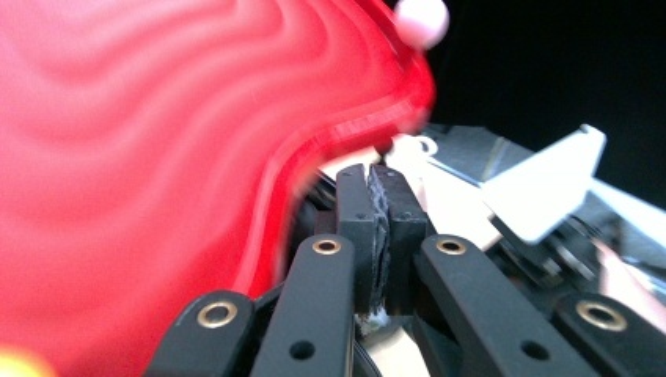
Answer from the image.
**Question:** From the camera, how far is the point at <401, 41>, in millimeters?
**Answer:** Looks like 219 mm.

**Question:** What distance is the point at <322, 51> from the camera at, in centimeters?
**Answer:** It's 21 cm away.

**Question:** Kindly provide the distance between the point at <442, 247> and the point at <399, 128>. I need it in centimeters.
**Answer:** Just about 12 cm.

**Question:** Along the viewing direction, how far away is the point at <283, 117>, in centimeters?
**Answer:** Depth: 18 cm.

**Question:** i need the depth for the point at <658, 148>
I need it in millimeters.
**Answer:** It's roughly 736 mm from the lens.

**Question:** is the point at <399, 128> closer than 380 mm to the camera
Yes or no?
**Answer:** yes

